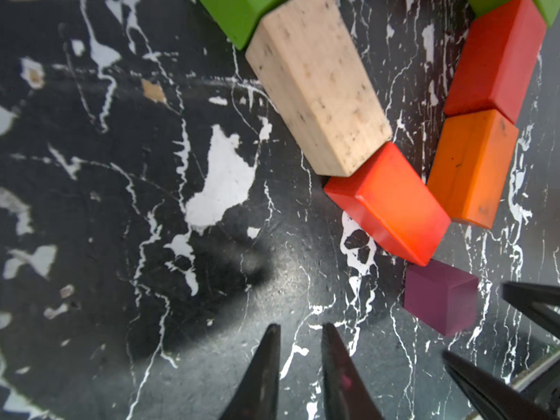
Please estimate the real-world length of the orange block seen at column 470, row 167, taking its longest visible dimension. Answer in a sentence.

I'd put the orange block seen at column 470, row 167 at 6.0 cm.

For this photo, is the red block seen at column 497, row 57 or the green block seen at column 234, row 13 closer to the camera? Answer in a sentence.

It looks like the green block is nearer.

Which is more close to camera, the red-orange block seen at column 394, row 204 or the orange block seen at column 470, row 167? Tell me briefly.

Should be the red-orange block.

